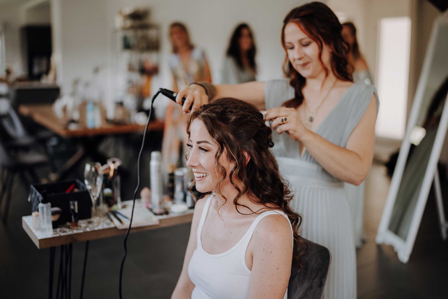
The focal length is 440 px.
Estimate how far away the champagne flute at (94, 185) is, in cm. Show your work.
Edges: (93, 162), (93, 215)
Real size ≈ 22.5 cm
Size in pixels = 215 - 162 = 53 px
Depth = focal length × real size / size in pixels = 440 × 22.5 / 53 = 186.8 cm
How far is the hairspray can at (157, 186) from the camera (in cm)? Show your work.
Edges: (154, 151), (158, 214)
Real size ≈ 28.0 cm
Size in pixels = √((158 - 154)² + (214 - 151)²) = 63 px
Depth = focal length × real size / size in pixels = 440 × 28.0 / 63 = 195.6 cm
